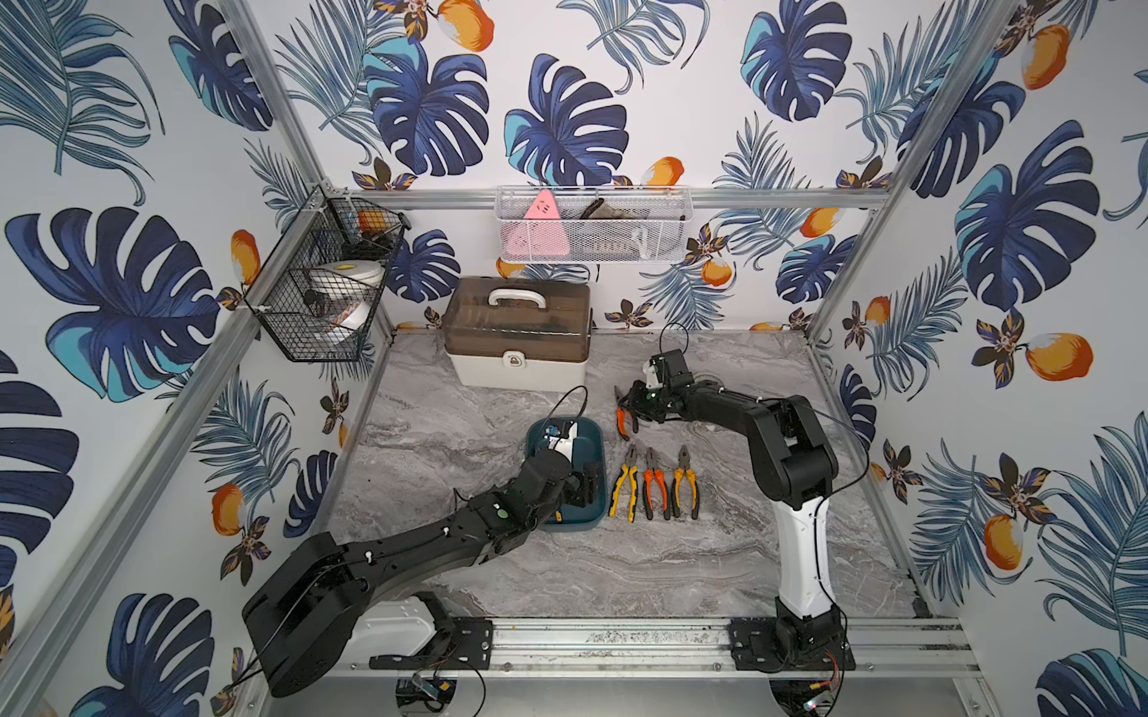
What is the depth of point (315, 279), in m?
0.808
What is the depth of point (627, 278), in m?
1.137
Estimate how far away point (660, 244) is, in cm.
90.4
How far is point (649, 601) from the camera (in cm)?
80.8
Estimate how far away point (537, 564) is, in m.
0.853
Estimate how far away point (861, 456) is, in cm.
104.6
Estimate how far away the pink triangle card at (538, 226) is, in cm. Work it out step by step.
Edges: (538, 195), (538, 257)
True size ≈ 12.1 cm
Size in the image = 257 - 195 = 62 px
Focal length ≈ 450 px
Depth = focal length * true size / size in the image = 450 * 12.1 / 62 = 87.8 cm
